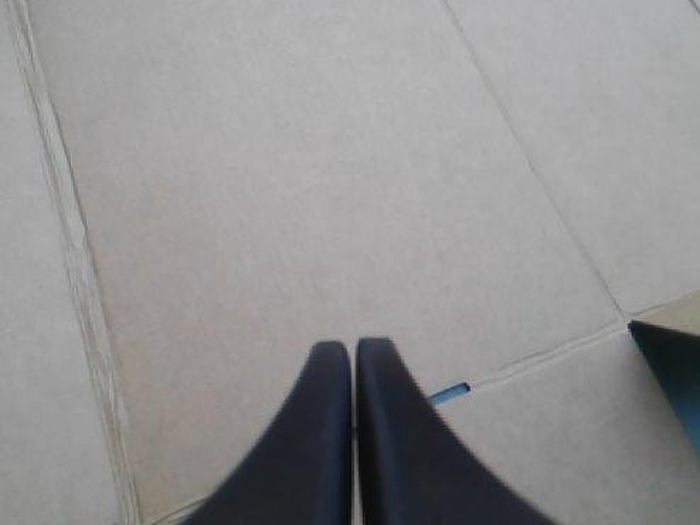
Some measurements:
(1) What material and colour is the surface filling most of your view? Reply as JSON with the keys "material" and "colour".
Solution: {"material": "cardboard", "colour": "greyish beige"}
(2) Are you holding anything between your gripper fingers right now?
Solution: No, nothing visible
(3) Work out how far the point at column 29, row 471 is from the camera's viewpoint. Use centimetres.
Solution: 24.3 centimetres
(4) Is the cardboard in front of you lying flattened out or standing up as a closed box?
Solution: The cardboard looks flattened out, with its crease lines showing.
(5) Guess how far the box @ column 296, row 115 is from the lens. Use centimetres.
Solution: 29.2 centimetres
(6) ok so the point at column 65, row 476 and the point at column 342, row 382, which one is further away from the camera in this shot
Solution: the point at column 65, row 476
